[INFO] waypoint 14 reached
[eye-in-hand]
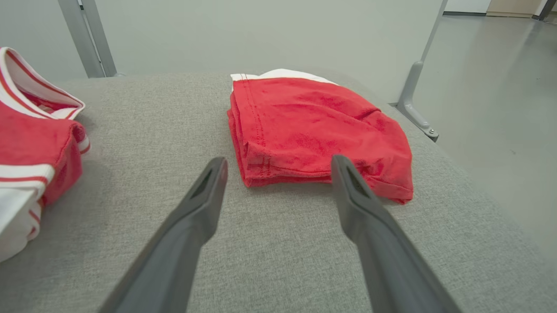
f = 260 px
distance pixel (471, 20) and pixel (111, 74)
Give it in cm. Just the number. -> 391.7
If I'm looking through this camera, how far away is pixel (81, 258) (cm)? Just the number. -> 16.9
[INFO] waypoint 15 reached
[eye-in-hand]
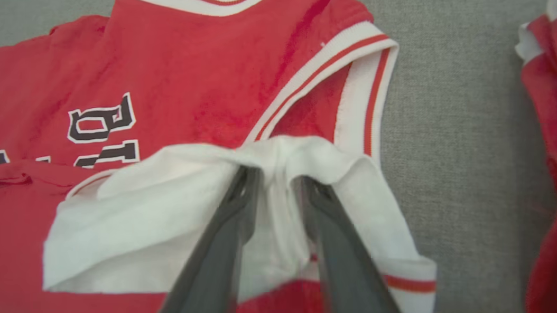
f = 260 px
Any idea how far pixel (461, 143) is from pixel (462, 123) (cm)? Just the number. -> 1.0
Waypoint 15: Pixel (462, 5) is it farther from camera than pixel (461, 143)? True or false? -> True
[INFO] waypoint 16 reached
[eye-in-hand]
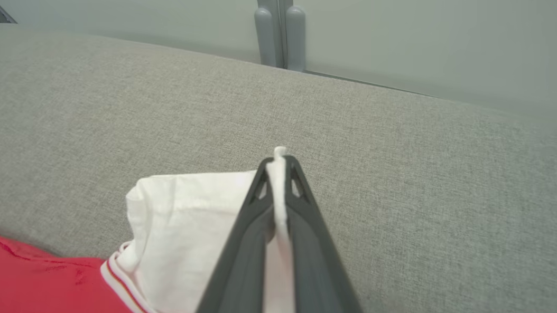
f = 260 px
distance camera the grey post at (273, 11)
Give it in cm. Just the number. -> 51.1
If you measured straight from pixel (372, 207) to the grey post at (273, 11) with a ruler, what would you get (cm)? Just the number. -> 46.7
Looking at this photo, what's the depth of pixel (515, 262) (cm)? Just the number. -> 16.8
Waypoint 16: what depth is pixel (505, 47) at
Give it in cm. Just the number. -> 42.7
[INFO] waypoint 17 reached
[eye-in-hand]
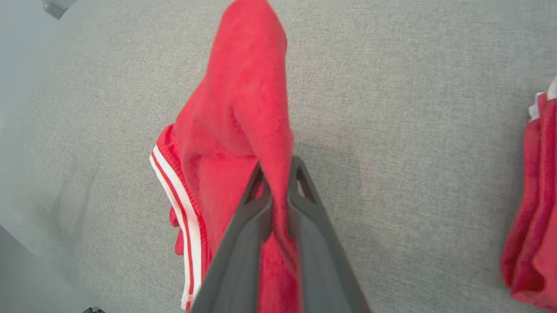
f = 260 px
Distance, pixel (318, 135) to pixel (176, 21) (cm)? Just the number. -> 27.8
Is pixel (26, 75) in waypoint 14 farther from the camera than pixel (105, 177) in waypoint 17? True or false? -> False
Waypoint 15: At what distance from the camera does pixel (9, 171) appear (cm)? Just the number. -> 15.5
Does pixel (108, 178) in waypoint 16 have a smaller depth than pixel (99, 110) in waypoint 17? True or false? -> True
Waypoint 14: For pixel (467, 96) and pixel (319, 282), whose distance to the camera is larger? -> pixel (467, 96)
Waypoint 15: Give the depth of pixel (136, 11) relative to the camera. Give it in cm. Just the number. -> 16.8
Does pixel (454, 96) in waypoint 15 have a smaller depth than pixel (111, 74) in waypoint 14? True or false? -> True
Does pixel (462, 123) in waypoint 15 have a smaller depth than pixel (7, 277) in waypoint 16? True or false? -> True
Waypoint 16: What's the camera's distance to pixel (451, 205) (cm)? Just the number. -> 18.8
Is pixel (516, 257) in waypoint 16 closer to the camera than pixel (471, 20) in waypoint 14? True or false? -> True
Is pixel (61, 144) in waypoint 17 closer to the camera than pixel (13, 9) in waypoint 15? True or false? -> False
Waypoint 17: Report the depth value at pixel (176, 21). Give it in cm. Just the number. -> 35.7
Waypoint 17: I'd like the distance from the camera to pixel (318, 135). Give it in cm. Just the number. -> 24.0
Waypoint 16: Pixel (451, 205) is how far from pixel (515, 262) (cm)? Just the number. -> 4.8
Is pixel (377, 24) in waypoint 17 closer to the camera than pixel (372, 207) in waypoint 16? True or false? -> False
